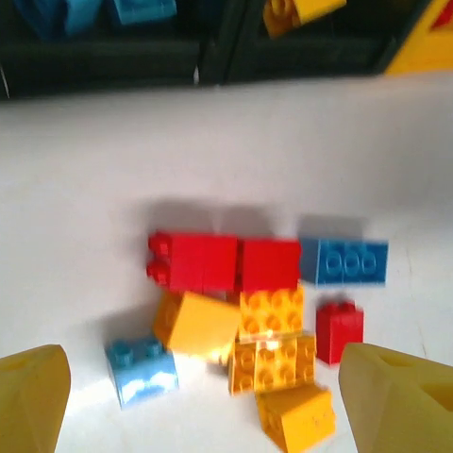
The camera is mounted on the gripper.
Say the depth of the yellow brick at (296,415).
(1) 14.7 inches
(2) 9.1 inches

2

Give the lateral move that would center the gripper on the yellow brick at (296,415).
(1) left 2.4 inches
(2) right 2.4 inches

2

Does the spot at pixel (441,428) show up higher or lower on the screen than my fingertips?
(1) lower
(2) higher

1

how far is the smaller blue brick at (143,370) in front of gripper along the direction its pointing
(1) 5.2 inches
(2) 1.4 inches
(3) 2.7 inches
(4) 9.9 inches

3

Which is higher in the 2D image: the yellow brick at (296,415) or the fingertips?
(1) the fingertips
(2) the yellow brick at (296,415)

1

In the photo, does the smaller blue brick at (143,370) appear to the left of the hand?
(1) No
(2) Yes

2

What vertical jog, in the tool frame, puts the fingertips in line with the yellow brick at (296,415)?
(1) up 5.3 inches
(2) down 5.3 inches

2

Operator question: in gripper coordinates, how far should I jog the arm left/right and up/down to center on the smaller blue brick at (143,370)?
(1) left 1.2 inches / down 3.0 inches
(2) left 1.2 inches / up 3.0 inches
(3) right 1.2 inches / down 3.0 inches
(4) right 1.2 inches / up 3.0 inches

1

